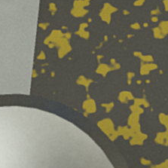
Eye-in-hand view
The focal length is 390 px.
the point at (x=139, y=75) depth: 23 centimeters.
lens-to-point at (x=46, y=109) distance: 10 centimeters.
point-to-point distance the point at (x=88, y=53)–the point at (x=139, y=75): 3 centimeters.
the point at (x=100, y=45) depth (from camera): 23 centimeters.
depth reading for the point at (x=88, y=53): 23 centimeters.
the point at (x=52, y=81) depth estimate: 23 centimeters.
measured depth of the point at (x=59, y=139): 10 centimeters.
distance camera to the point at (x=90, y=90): 23 centimeters.
